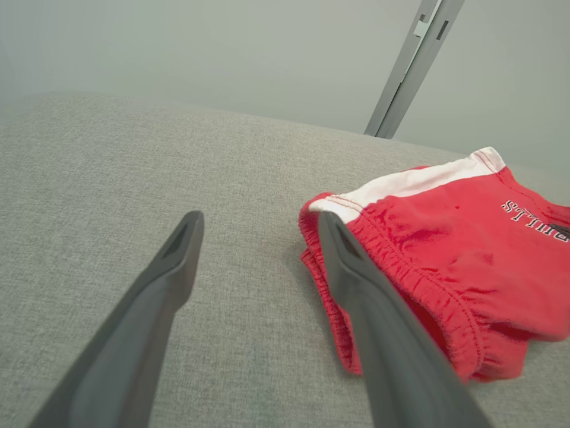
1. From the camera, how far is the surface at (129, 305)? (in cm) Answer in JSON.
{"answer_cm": 6.4}
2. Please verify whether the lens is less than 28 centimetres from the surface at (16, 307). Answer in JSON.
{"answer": true}
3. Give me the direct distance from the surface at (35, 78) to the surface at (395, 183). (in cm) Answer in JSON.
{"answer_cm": 80.1}
